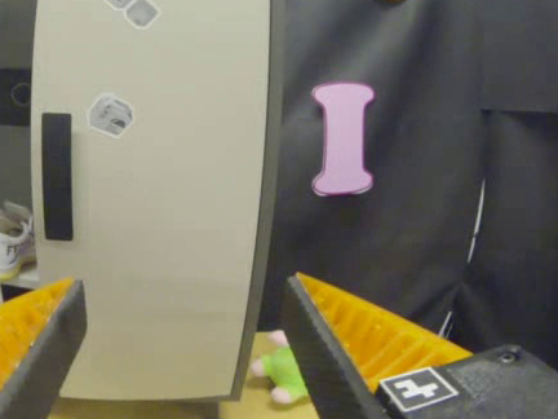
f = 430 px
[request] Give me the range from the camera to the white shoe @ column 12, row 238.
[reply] 17.6 in.
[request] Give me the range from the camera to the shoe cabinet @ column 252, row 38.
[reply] 16.3 in.
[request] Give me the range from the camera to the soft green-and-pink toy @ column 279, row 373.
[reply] 30.8 in.
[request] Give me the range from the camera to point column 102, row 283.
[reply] 18.2 in.
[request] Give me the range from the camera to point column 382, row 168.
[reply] 42.8 in.
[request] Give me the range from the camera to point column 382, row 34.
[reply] 38.6 in.
